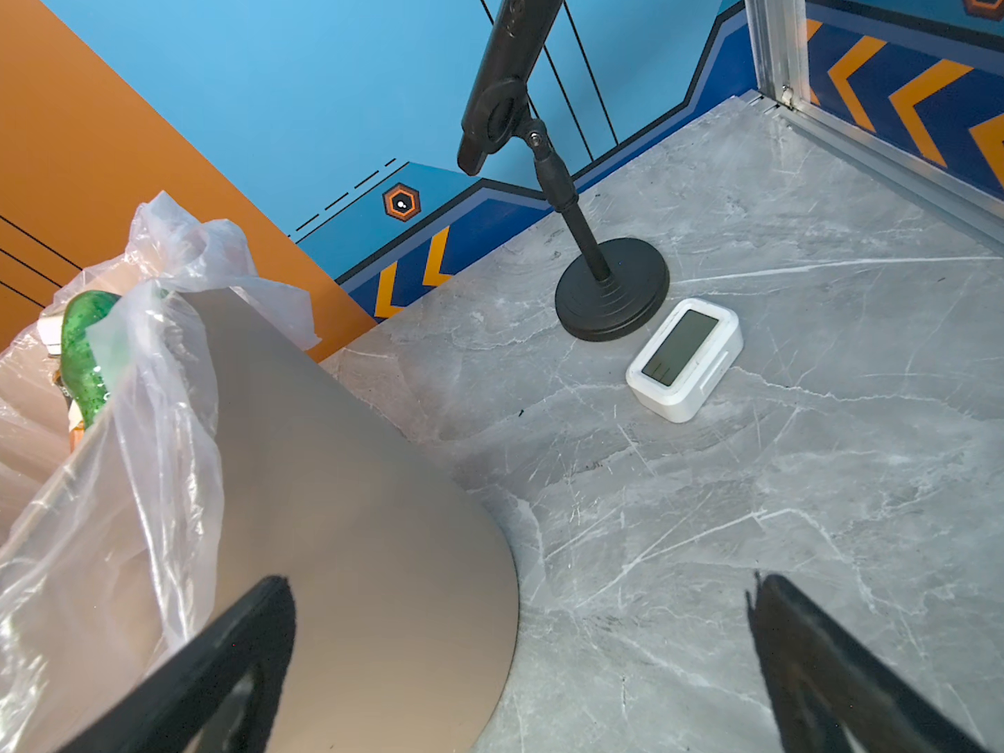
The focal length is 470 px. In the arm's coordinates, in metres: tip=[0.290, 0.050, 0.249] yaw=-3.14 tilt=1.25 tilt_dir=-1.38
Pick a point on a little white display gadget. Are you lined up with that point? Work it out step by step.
Little white display gadget: at (672, 375)
Where the gripper would land if lowered straight down: (731, 709)
Gap right in the image ≈ 0.017 m (measured parallel to the ground, though from here the point appears left of the landing spot)
Gap up in the image ≈ 0.184 m
Image right, in the arm's axes = (cos(yaw), sin(yaw)) = (cos(-3.14), sin(-3.14)) = (-1.000, -0.002)
Image up, in the arm's axes = (-sin(yaw), cos(yaw)) = (0.002, -1.000)
Move = gap right × image right + gap up × image up = 0.017 × (-1.000, -0.002) + 0.184 × (0.002, -1.000) = (-0.017, -0.184) m
New position = tip + move = (0.290, 0.050) + (-0.017, -0.184) = (0.273, -0.134) m
Length of the move = √((-0.017)² + (-0.184)²) = 0.185 m
Lined up (within 0.02 m)? 0.185 ≥ 0.02, so no
